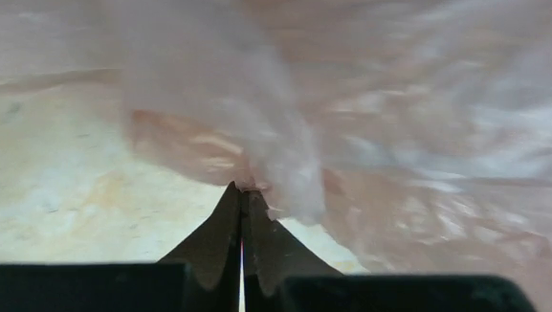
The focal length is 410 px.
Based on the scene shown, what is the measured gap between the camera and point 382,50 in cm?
22.8

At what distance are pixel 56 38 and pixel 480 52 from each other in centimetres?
22.3

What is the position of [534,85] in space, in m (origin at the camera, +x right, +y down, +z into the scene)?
(0.143, -0.039, 0.239)

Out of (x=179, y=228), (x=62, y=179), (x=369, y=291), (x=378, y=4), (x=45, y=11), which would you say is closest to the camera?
(x=369, y=291)

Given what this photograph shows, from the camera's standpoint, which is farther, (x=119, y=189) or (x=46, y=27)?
(x=119, y=189)

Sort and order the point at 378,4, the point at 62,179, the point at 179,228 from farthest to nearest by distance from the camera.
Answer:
1. the point at 179,228
2. the point at 378,4
3. the point at 62,179

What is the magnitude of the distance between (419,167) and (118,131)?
16.1 cm

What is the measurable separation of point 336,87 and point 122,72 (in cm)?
11.1

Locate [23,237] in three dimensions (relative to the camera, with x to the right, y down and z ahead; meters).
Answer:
(-0.126, 0.041, 0.197)

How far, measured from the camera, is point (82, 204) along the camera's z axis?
21.0cm

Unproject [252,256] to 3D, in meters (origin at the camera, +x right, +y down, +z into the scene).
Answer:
(-0.005, 0.021, 0.086)

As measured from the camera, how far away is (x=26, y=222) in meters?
0.196

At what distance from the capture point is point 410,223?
0.797 feet

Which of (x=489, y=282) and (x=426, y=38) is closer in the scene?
(x=489, y=282)

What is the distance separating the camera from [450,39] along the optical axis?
0.765ft

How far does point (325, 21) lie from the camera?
0.225 m

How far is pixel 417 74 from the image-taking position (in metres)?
0.231

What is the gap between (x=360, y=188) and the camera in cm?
23.2

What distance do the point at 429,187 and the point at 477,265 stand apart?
0.062 meters

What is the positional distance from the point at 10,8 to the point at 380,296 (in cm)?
19.9

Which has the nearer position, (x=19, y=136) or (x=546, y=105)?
(x=19, y=136)

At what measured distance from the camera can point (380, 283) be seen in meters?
0.034
